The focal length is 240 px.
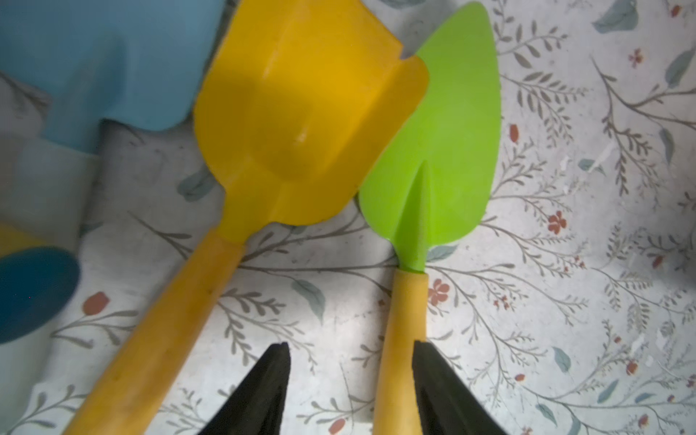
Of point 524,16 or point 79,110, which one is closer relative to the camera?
point 79,110

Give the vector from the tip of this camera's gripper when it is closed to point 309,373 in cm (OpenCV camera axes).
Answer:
(-2.0, 2.6, 3.2)

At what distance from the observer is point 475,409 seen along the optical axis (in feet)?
0.205

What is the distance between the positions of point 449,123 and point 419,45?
0.125 feet

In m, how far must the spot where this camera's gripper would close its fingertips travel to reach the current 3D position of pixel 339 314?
0.032

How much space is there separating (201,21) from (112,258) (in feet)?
0.309

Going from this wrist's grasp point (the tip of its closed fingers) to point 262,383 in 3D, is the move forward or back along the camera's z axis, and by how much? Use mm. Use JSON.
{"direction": "back", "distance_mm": 23}

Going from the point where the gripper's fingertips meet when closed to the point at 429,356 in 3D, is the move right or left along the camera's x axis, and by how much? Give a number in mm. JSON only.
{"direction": "right", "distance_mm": 28}

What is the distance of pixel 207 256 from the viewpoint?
0.096 m

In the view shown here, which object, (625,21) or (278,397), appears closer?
(278,397)

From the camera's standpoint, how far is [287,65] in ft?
0.315

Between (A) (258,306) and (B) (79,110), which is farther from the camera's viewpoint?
(A) (258,306)

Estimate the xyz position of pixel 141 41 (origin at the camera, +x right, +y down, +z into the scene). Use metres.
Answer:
(-0.074, -0.059, 0.087)

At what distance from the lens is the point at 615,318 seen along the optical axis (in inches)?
6.77

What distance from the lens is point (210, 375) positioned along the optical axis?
0.383ft

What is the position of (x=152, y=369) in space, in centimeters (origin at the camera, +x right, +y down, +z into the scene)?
(-7.1, 5.2, 8.8)

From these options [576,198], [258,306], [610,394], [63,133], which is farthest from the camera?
[610,394]

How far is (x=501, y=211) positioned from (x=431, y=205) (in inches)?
1.82

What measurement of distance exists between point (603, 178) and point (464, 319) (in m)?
0.120

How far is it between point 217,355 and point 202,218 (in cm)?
6.2

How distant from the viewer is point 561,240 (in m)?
0.151

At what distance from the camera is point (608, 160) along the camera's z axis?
149mm

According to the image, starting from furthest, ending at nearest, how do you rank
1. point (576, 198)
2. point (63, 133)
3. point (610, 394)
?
point (610, 394)
point (576, 198)
point (63, 133)

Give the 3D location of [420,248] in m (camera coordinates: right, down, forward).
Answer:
(0.036, 0.014, 0.119)

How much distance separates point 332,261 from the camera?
0.399 feet

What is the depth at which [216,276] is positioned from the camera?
0.097 meters
